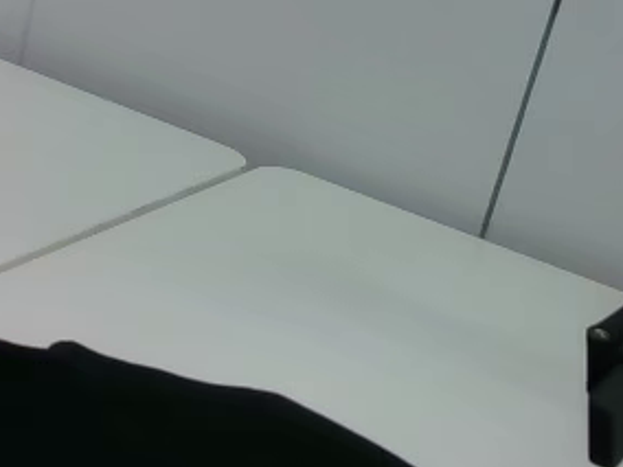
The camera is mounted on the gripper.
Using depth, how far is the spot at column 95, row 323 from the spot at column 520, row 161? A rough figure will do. 38 centimetres.
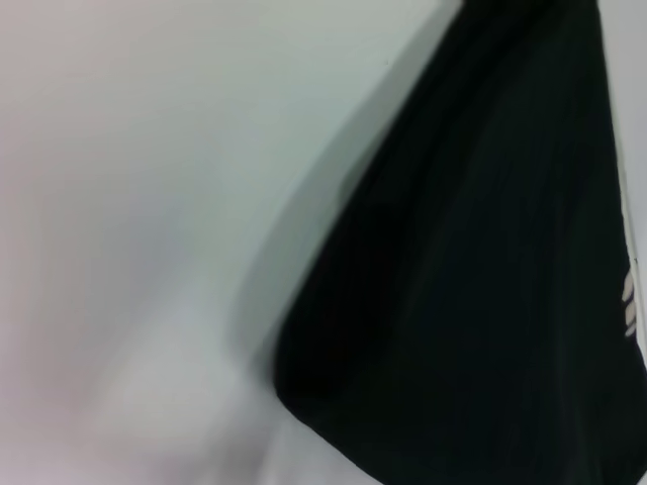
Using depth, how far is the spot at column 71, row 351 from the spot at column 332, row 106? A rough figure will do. 10 centimetres.
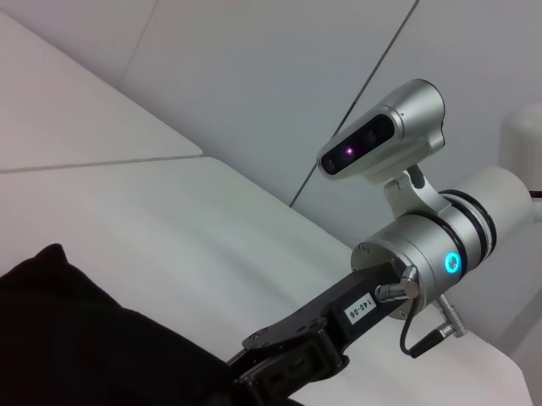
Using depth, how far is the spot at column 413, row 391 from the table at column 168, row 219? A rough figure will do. 31 centimetres.
